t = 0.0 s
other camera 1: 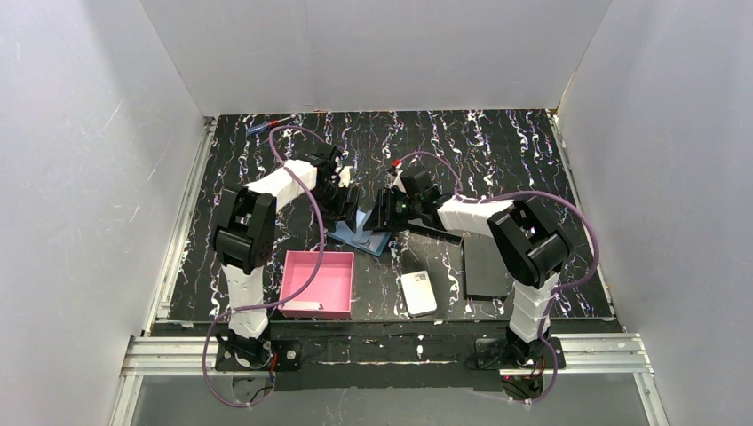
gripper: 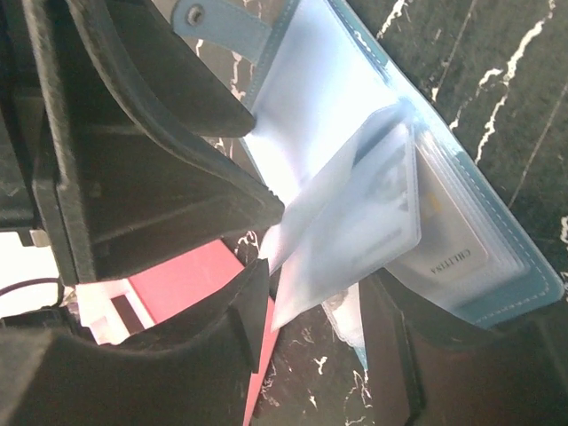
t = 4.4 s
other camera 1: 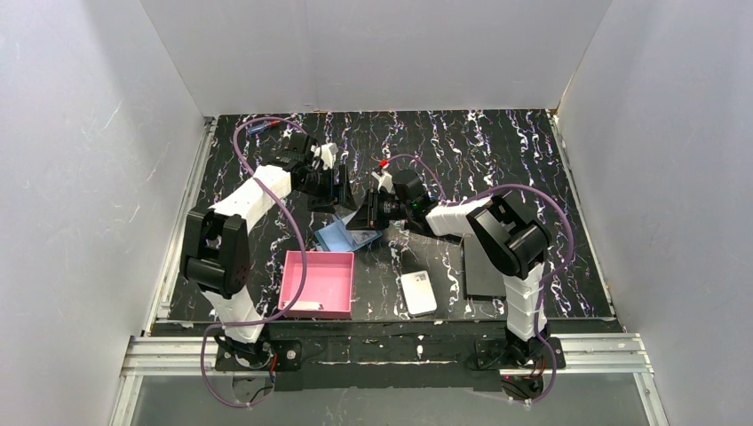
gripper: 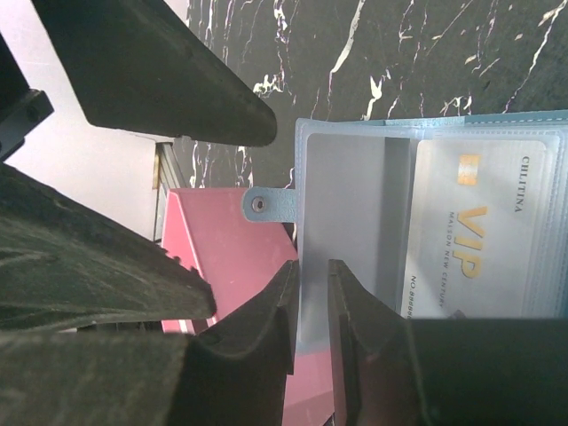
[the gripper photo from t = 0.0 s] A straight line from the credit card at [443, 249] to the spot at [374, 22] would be 9.3 cm long.
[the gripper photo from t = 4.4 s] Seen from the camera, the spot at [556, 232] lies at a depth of 11.1 cm.
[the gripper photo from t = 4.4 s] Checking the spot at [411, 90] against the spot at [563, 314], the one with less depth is the spot at [563, 314].
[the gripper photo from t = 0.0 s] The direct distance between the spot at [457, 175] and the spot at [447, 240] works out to 2.6 cm.
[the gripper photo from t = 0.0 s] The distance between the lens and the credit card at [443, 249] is 14.8 cm.
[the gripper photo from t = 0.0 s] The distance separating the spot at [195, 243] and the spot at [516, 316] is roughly 12.5 cm.
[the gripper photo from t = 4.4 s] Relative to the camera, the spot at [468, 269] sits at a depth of 13.4 cm.
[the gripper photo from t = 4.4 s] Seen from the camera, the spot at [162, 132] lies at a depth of 15.2 cm.
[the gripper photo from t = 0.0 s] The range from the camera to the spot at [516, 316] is 13.0 cm.
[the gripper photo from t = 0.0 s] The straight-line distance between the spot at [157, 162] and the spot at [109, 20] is 4.6 cm.
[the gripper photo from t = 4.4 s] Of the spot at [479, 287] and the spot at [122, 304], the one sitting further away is the spot at [479, 287].
